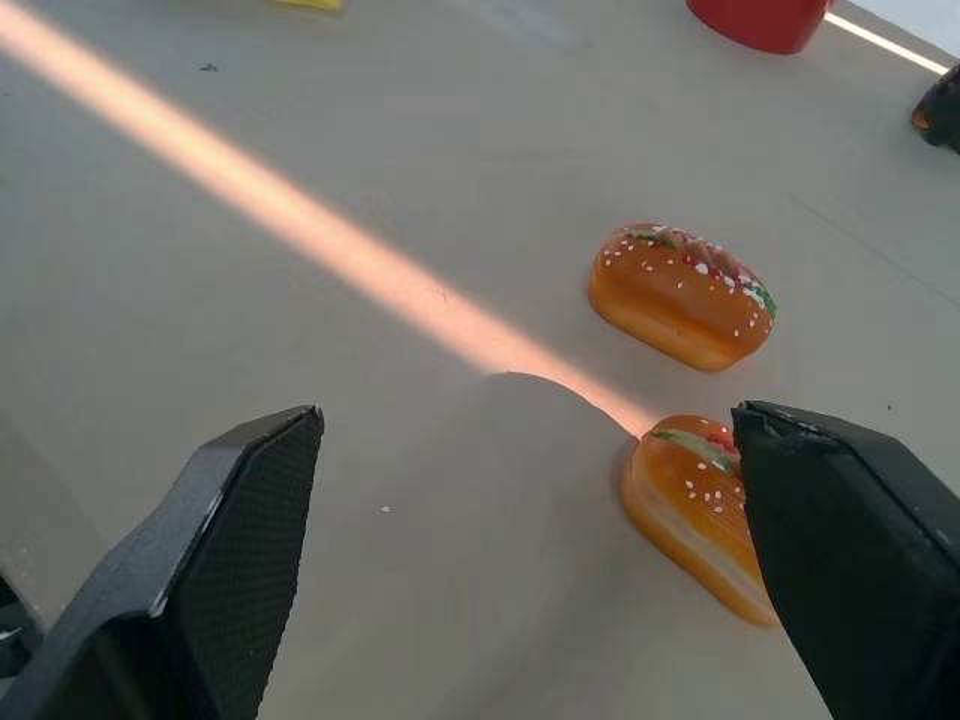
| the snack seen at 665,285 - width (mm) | 48 |
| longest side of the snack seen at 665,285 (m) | 0.08 |
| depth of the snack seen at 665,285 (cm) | 24 |
